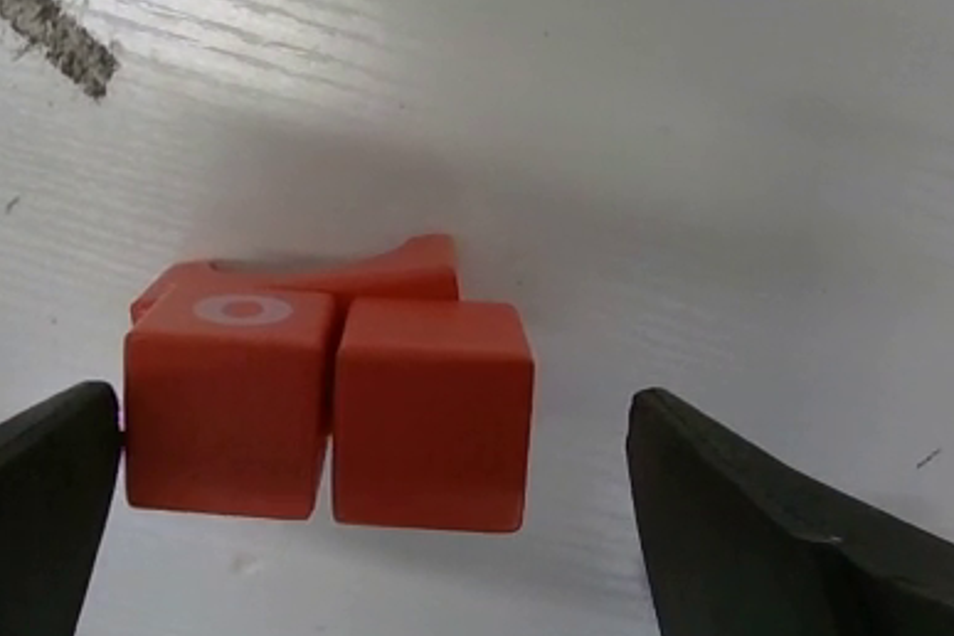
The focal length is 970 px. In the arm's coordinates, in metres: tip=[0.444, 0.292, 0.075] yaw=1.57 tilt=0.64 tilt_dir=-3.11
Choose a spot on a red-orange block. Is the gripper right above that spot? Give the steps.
Red-orange block: at (430, 373)
Where the gripper would land: (368, 410)
Gap right in the image ≈ 0.009 m
Gap up in the image ≈ 0.007 m
Image right, in the arm's axes = (cos(yaw), sin(yaw)) = (cos(1.57), sin(1.57)) = (0.001, 1.000)
Image up, in the arm's axes = (-sin(yaw), cos(yaw)) = (-1.000, 0.001)
Move = gap right · image right + gap up · image up = 0.009 · (0.001, 1.000) + 0.007 · (-1.000, 0.001) = (-0.007, 0.009) m
Target = tip + move = (0.444, 0.292) + (-0.007, 0.009) = (0.437, 0.301) m
Length of the move = √((-0.007)² + 0.009²) = 0.011 m
Lined up (within 0.02 m)? 0.011 < 0.02, so yes
